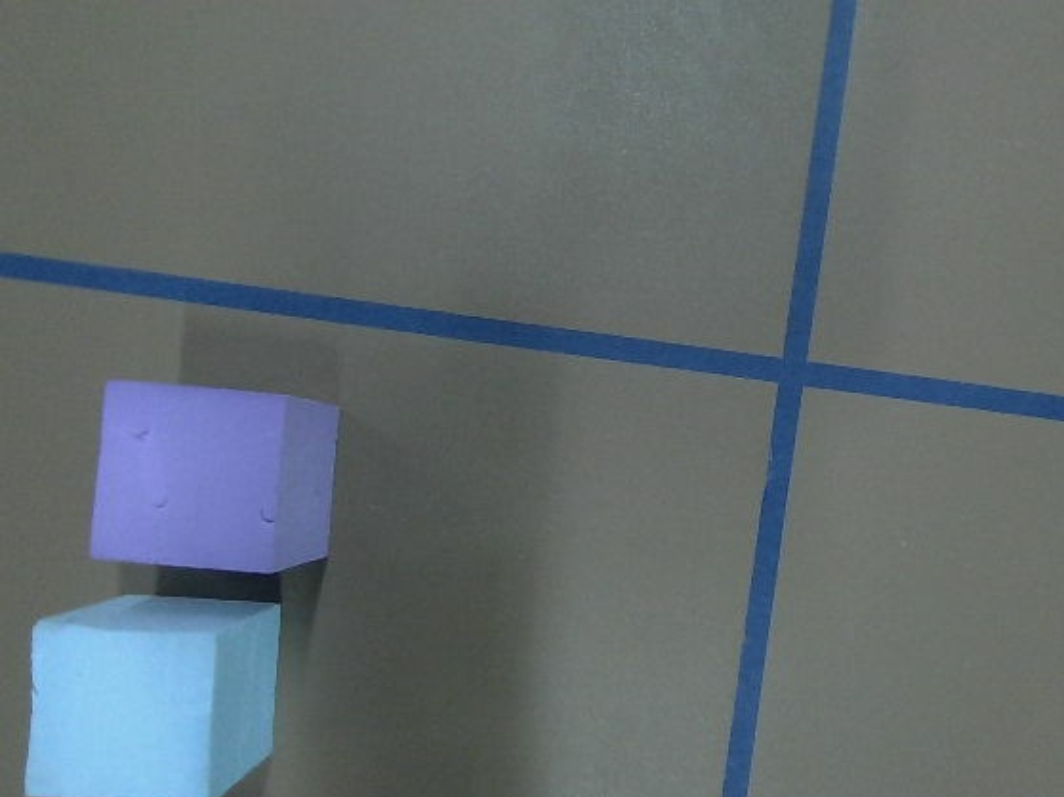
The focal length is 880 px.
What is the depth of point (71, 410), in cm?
35.7
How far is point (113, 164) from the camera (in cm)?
35.8
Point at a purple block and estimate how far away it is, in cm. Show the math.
Location: (214, 475)
Edge pixels: (98, 468), (331, 489)
Size in the image = √((331 - 98)² + (489 - 468)²) = 234 px
True size ≈ 8.1 cm
Depth = focal length · true size / size in the image = 880 · 8.1 / 234 = 30.5 cm
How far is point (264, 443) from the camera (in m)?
0.297
